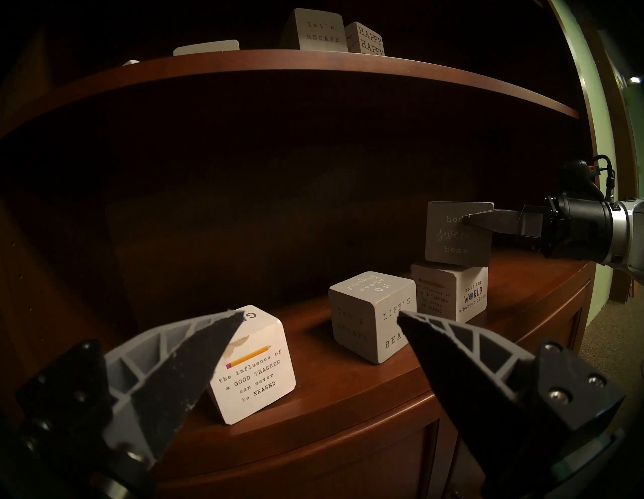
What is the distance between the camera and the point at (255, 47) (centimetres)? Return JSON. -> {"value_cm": 39.9}
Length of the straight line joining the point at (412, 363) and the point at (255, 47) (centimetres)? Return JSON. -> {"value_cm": 55.6}
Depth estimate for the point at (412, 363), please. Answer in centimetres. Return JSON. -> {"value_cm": 24.6}
